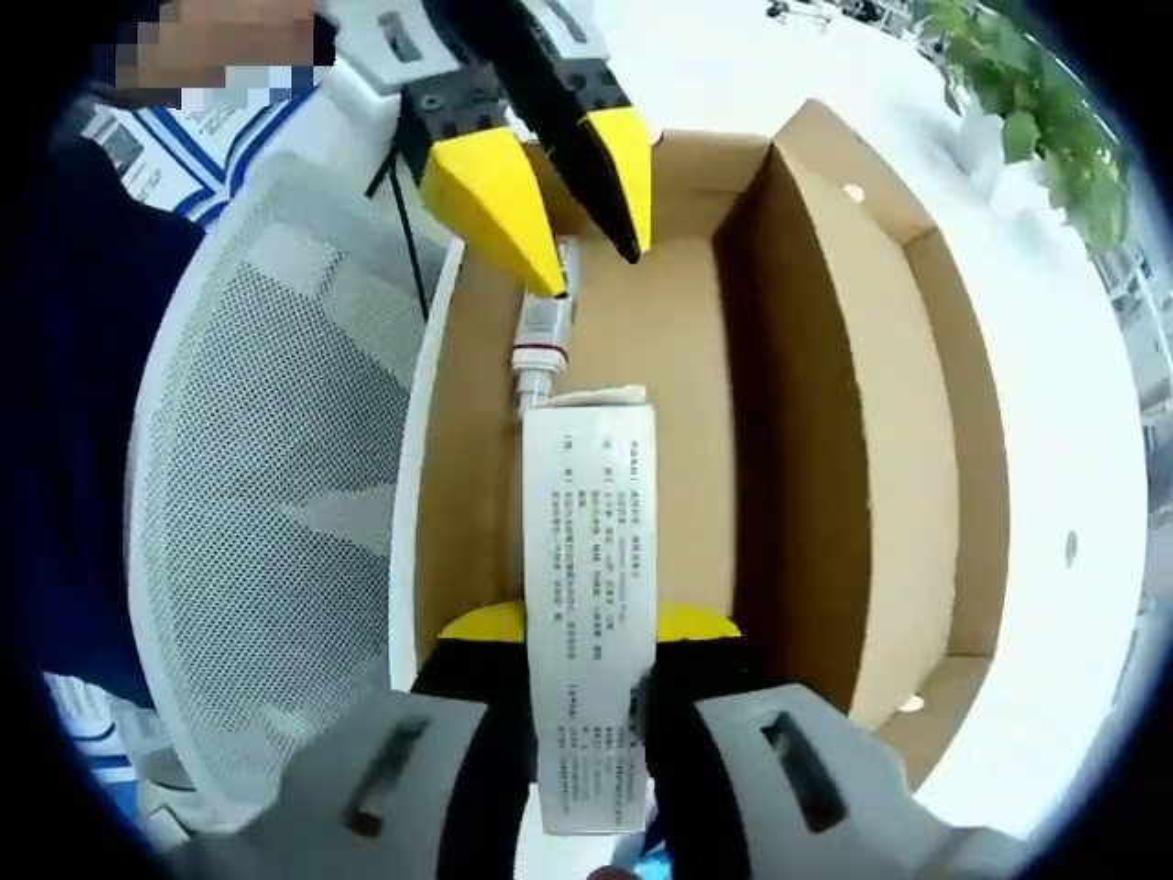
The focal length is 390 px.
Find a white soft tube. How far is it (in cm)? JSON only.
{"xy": [547, 316], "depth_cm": 20.0}
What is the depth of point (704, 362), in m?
0.21
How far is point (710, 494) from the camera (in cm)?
19.3
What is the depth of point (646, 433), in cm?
8.2
